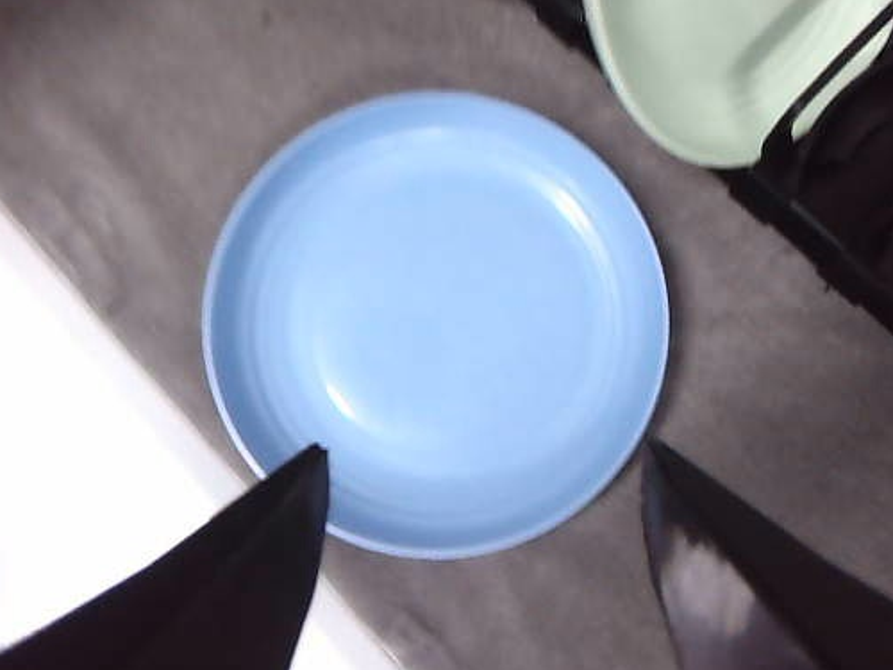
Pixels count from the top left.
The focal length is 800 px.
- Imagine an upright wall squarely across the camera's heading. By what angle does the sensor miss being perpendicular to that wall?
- about 9°
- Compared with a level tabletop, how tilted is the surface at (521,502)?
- about 25°
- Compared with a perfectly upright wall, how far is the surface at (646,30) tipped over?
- about 41°
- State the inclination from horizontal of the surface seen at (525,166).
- about 33°
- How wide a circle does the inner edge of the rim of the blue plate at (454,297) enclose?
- about 0.188 metres
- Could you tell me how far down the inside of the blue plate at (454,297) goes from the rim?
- about 0.021 metres
